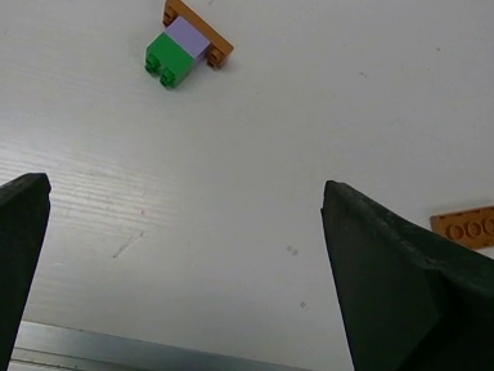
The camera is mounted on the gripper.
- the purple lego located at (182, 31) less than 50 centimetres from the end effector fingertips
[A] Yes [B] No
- [A] Yes
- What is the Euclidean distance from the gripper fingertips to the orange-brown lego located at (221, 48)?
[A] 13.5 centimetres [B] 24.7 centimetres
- [B] 24.7 centimetres
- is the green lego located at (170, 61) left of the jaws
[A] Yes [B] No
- [A] Yes
